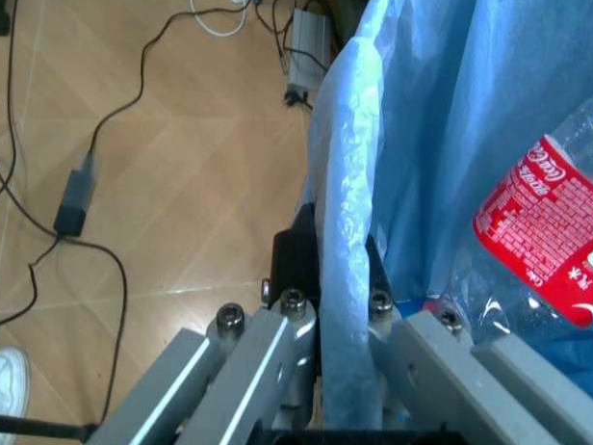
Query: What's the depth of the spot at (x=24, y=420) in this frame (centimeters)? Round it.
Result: 51 centimeters
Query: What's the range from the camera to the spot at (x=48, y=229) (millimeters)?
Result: 772 millimeters
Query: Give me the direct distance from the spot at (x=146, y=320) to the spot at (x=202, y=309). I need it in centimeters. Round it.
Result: 13 centimeters
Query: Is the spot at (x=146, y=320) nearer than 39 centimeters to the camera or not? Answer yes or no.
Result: no
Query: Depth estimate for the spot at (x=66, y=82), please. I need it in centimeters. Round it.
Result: 90 centimeters
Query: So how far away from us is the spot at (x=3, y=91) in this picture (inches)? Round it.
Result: 34 inches
